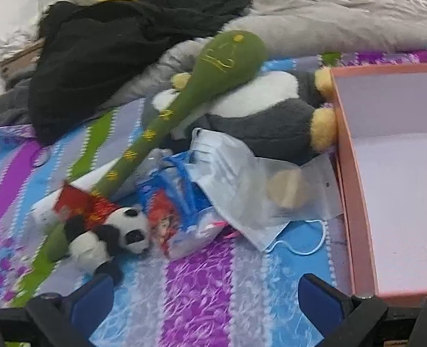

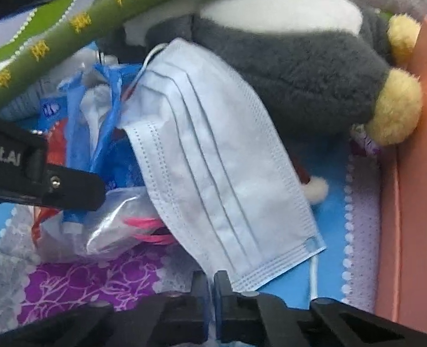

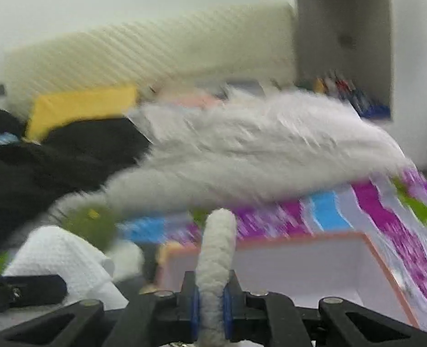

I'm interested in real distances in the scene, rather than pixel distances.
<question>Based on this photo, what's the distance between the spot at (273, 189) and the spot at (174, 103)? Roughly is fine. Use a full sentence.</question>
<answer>The direct distance between the spot at (273, 189) and the spot at (174, 103) works out to 69 cm.</answer>
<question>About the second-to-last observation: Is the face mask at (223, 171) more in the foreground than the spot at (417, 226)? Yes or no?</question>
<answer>no</answer>
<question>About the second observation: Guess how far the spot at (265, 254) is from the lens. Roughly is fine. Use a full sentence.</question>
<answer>The spot at (265, 254) appears at a camera distance of 19 cm.</answer>
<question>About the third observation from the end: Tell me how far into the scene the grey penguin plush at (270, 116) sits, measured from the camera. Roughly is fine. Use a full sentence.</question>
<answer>Looking through the camera, the grey penguin plush at (270, 116) is about 42 cm away.</answer>
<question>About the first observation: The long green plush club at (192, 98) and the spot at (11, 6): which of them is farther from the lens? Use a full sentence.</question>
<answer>Of the long green plush club at (192, 98) and the spot at (11, 6), the camera is farther from the spot at (11, 6).</answer>
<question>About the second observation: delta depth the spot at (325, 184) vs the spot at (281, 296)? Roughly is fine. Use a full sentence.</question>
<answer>The depth of the spot at (325, 184) minus the depth of the spot at (281, 296) comes out to 4 cm.</answer>
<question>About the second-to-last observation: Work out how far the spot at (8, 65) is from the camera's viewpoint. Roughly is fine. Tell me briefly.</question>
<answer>The spot at (8, 65) sits 23 cm from the camera.</answer>
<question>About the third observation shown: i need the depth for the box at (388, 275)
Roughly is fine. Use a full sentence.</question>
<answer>The box at (388, 275) lies at roughly 38 cm from the camera.</answer>
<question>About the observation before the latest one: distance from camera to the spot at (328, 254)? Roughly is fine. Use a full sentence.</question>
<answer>Along the camera's viewing axis, the spot at (328, 254) is 20 cm out.</answer>
